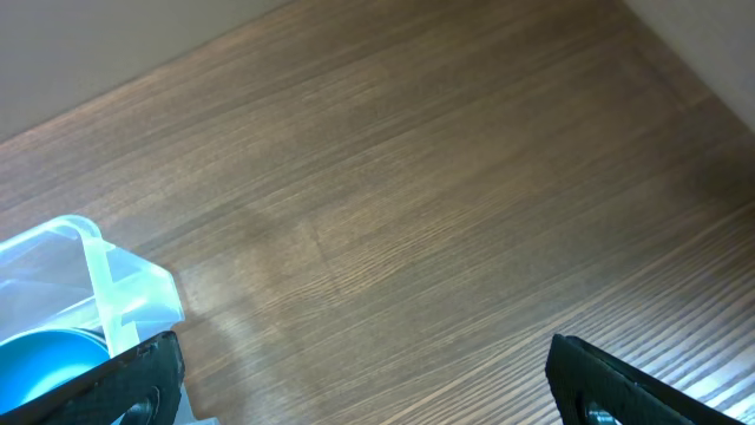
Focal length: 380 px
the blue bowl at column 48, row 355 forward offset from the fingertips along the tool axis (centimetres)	19
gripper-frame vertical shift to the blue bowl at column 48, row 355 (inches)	down 8
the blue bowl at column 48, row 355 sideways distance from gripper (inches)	left 12
